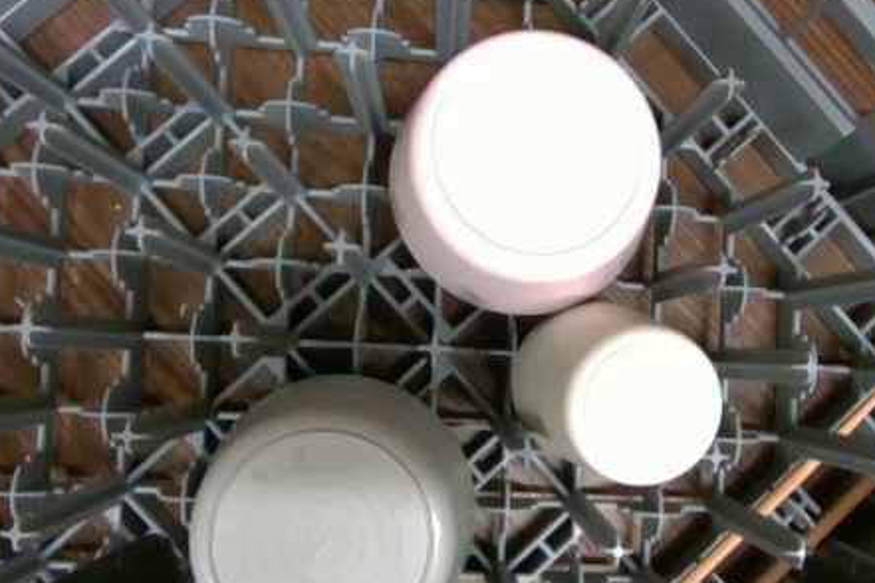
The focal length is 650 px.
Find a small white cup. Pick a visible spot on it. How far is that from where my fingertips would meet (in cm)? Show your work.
Where the fingertips would meet: pixel (485, 572), depth ≈ 9.5 cm
Small white cup: pixel (616, 381), depth ≈ 22.3 cm
Forward = object depth - fingertip depth = 22.3 - 9.5 = 12.8 cm
Right of the fingertips ≈ 4.4 cm
Down from the fingertips ≈ -2.1 cm
Total distance = √(forward² + right² + down²) = √(12.8² + 4.4² + (-2.1)²) = 13.7 cm
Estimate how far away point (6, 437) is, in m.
0.309
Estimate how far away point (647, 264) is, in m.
0.332
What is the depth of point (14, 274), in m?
0.315
